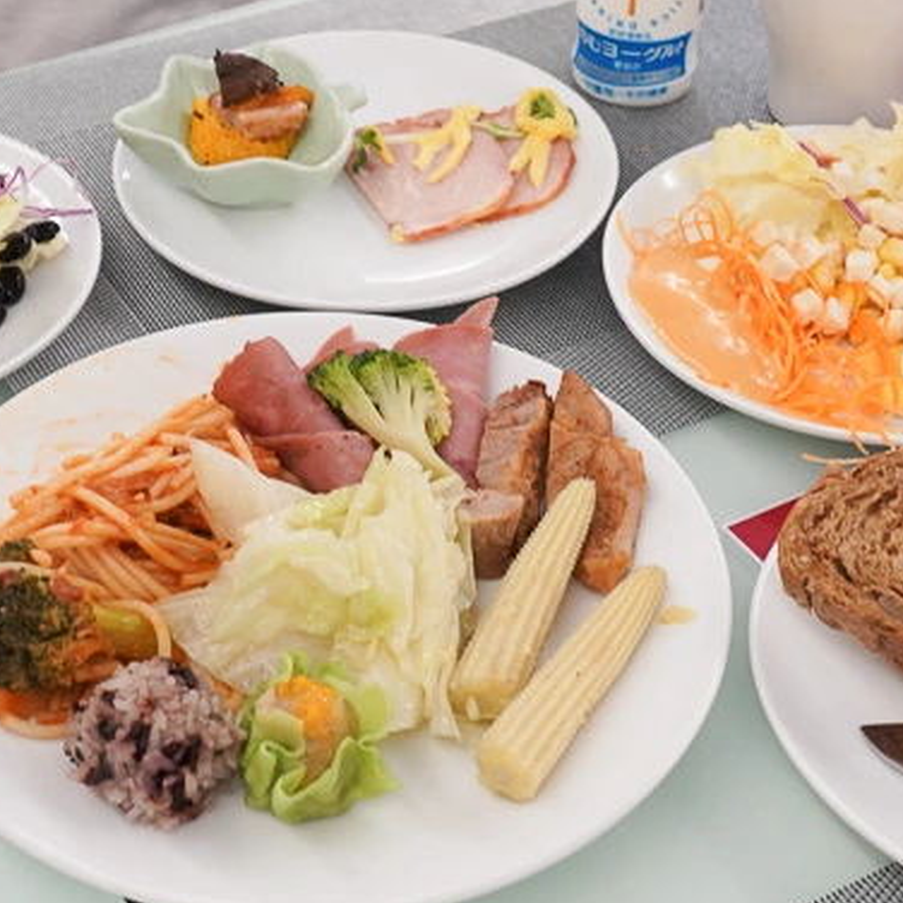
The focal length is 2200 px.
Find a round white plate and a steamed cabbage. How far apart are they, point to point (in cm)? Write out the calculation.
Round white plate: at (226, 834), depth ≈ 55.6 cm
Steamed cabbage: at (344, 594), depth ≈ 57.6 cm
Offset in the image plane ≈ 6.6 cm
Depth offset = 57.6 − 55.6 = 2.0 cm
Straight-line distance = √(offset in the image plane² + depth offset²) = √(6.6² + 2.0²) = 6.9 cm
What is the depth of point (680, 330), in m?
0.719
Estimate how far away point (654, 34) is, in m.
0.831
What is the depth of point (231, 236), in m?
0.775
